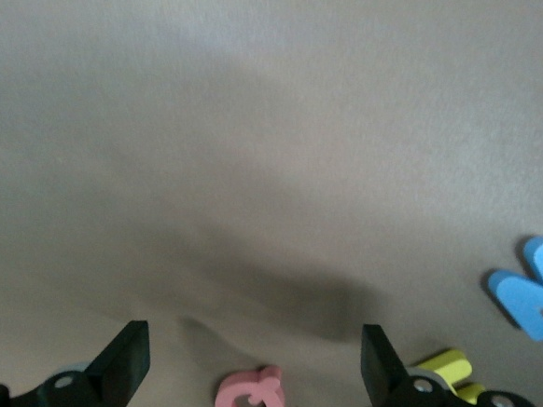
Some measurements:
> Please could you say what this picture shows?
It shows a mostly bare greyish surface with a few colourful pieces near the bottom and right edges, seen past two black gripper fingers.
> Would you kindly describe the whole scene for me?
The view shows a plain, greyish-beige surface with soft shadows across it. Two black gripper fingers reach in from the bottom edge, with a pink curved piece partly visible between them. A yellow piece sits partly behind the right finger, and a blue piece is cut off by the right edge.
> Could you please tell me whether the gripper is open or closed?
The gripper is open, with a wide gap between its two fingers.
> How far is the point at (539, 317) from where the picture was taken?
14.3 centimetres
> what depth is the pink letter near (249, 400) at
16.4 centimetres
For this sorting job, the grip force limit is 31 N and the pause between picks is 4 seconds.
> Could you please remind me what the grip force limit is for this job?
The grip force limit is 31 N.
> The point at (59, 97) is how far from the camera?
15.1 centimetres
